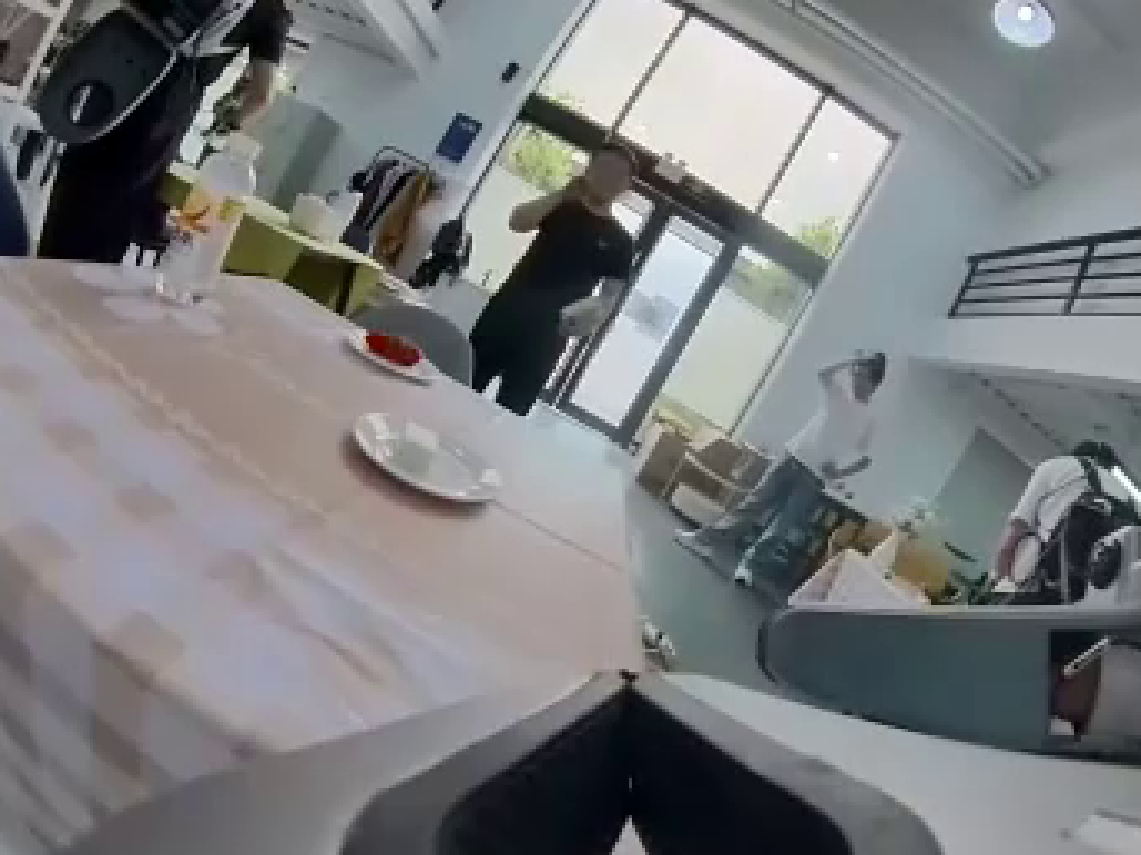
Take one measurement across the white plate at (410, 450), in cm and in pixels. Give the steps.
Physical size ≈ 14.5 cm
Opposite edges: (358, 426), (495, 494)
Size in pixels = √((495 − 358)² + (494 − 426)²) = 153 px
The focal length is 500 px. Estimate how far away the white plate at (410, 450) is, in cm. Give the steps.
Depth = focal length × physical size / size in pixels = 500 × 14.5 / 153 = 47.4 cm
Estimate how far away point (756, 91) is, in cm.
417.0
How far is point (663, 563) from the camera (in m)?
2.680
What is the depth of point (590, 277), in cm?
192.4
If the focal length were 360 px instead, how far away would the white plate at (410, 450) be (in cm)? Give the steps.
Depth = focal length × physical size / size in pixels = 360 × 14.5 / 153 = 34.1 cm
